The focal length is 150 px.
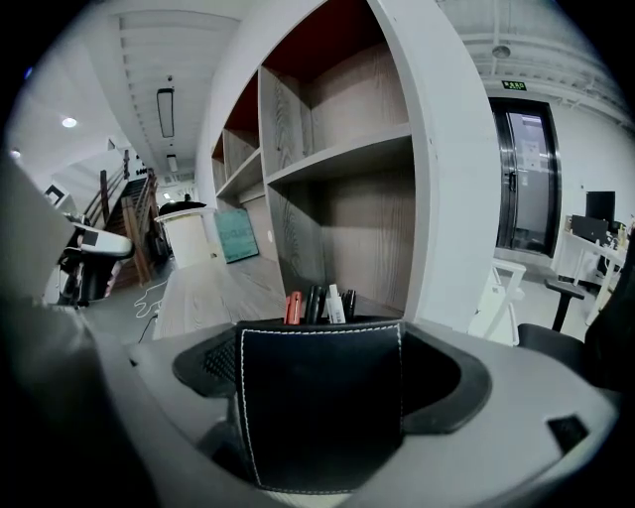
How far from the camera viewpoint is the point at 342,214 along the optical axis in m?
0.308

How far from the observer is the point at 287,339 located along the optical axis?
83 millimetres

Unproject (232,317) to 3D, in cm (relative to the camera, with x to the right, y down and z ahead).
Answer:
(-19.8, 14.6, 29.3)

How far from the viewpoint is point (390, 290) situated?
0.274m

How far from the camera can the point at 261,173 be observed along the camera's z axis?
0.387 meters

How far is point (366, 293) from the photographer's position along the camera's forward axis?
1.045 ft

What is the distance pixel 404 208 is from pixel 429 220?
13.8 cm

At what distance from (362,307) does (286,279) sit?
0.566ft

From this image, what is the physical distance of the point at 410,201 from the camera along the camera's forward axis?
206mm

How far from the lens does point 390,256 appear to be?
0.257 metres

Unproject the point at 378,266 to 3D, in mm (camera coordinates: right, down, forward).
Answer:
(113, 28, 281)

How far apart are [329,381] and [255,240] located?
744 millimetres

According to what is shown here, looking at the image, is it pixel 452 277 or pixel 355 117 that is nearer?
pixel 452 277

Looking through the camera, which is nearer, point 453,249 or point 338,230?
point 453,249

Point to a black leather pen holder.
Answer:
(319,408)

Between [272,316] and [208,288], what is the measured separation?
1.000 ft

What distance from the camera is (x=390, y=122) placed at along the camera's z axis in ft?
0.598
